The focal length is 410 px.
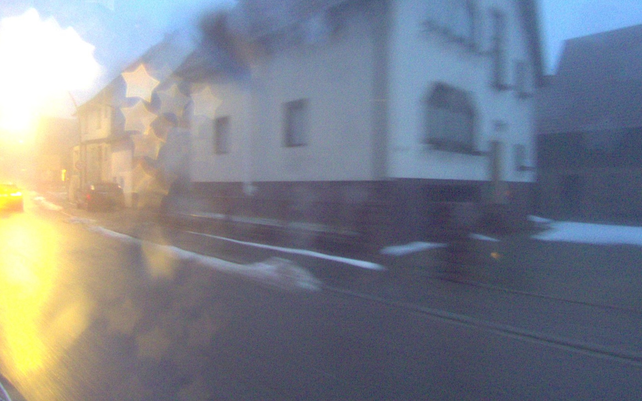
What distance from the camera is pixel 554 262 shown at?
7987mm

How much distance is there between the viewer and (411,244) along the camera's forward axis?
9308 millimetres

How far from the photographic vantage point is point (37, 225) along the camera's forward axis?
15769 mm

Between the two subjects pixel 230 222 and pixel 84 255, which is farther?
pixel 230 222

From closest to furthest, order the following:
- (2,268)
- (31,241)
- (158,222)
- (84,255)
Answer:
(2,268) < (84,255) < (31,241) < (158,222)

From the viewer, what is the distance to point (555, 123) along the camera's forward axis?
699 inches

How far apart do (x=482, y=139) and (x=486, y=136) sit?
0.91ft

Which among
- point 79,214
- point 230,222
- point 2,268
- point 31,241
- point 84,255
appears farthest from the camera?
point 79,214

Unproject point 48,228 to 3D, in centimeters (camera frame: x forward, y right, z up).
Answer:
(1509, -993, -100)

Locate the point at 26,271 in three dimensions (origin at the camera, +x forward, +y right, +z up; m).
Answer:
(7.61, -5.38, -1.25)

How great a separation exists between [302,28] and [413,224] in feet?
28.4

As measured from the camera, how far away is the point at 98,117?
2791 centimetres

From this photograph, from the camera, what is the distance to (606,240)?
1069cm

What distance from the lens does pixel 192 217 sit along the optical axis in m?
12.6

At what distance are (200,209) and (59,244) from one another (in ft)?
15.2

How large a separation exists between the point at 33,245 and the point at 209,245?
4801 millimetres

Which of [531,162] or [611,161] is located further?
[611,161]

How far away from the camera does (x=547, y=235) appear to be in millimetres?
11556

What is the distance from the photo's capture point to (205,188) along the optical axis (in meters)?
14.5

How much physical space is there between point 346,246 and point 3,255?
7.89m

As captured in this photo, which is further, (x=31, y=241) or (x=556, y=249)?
(x=31, y=241)

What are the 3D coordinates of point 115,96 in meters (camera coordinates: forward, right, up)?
(25.62, -12.88, 6.36)

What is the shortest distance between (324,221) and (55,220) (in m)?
13.8
